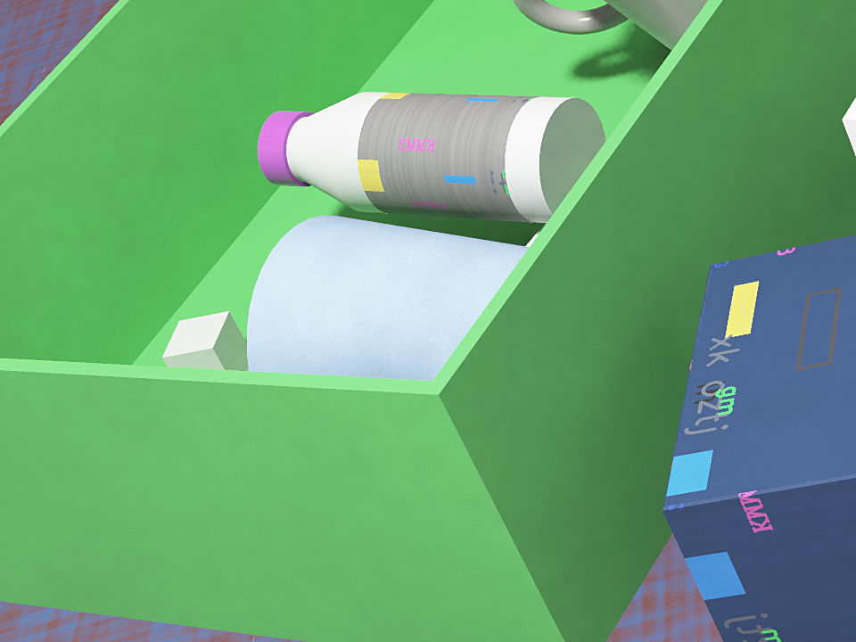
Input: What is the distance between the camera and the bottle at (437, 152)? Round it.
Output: 100 centimeters
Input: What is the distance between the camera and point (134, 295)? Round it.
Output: 110 centimeters
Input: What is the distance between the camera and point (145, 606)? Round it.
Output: 96 centimeters
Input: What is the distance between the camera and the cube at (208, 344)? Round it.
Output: 105 centimeters
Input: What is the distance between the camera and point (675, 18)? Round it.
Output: 104 centimeters
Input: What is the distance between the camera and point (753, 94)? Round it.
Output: 92 centimeters
